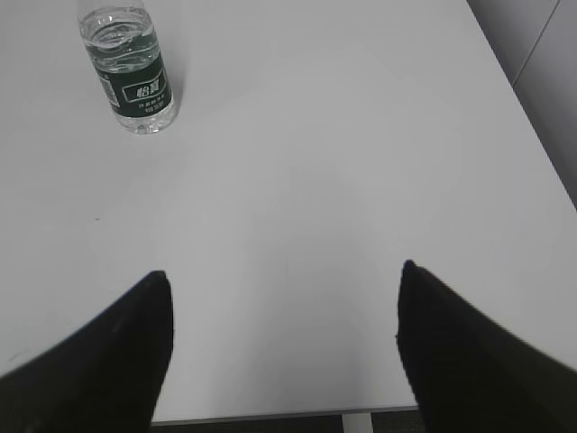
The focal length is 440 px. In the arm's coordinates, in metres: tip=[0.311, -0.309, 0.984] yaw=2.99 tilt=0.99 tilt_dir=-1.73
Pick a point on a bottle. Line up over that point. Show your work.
Bottle: pixel (130, 67)
Going straight down, the gripper lands at: (277, 408)
Gap right in the image ≈ -0.124 m
Gap up in the image ≈ 0.258 m
Image right, in the arm's axes = (cos(yaw), sin(yaw)) = (cos(2.99), sin(2.99)) = (-0.989, 0.151)
Image up, in the arm's axes = (-sin(yaw), cos(yaw)) = (-0.151, -0.989)
Move = gap right × image right + gap up × image up = -0.124 × (-0.989, 0.151) + 0.258 × (-0.151, -0.989) = (0.084, -0.274) m
Goal = tip + move = (0.311, -0.309) + (0.084, -0.274) = (0.395, -0.583) m
Distance to move = √(0.084² + (-0.274)²) = 0.287 m
Lined up before moving (within 0.02 m)? 0.287 ≥ 0.02, so no
